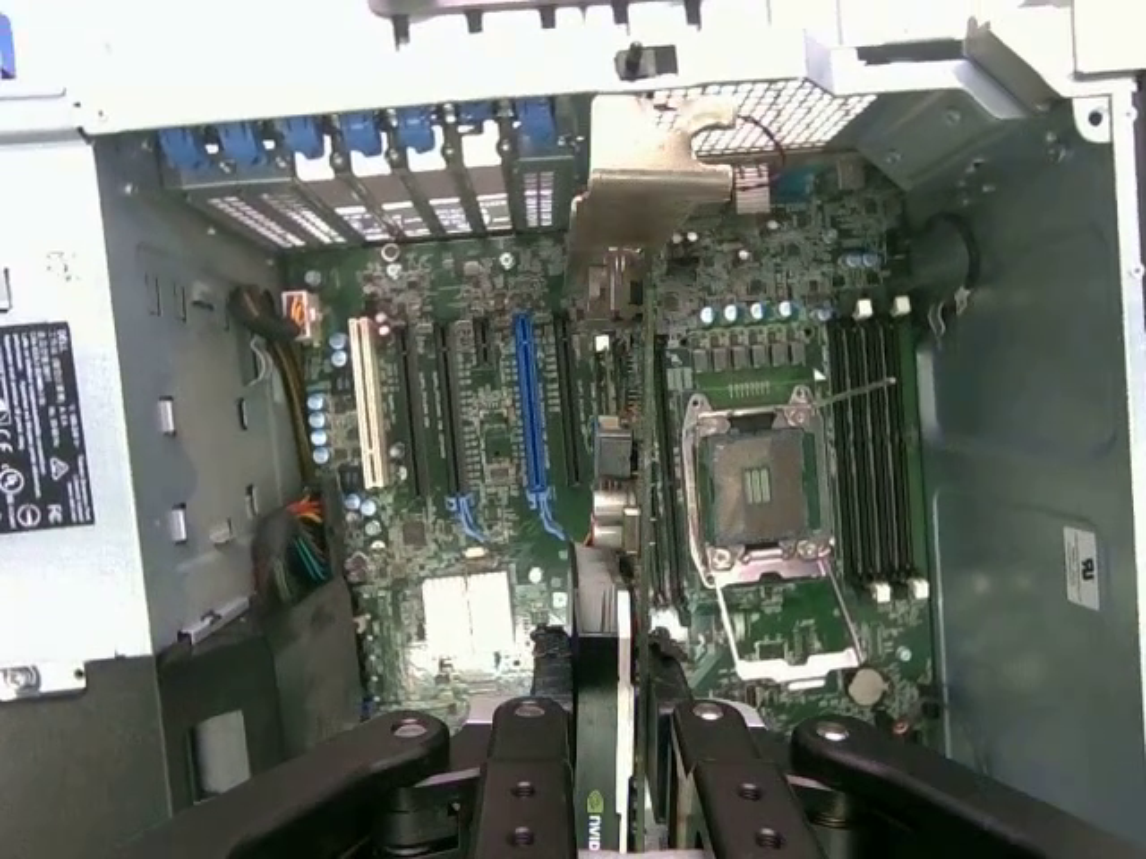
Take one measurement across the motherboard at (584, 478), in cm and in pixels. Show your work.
Real size ≈ 30.5 cm
Endpoints: (340, 506), (916, 442)
Size in the image = √((916 - 340)² + (506 - 442)²) = 580 px
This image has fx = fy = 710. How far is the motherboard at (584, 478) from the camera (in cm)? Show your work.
Distance from the camera = focal length × real size / size in the image = 710 × 30.5 / 580 = 37.3 cm
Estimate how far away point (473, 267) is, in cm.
36.4
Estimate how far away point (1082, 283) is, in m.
0.25
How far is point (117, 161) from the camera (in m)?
0.23
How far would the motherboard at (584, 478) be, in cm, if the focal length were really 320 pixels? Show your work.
Distance from the camera = focal length × real size / size in the image = 320 × 30.5 / 580 = 16.8 cm
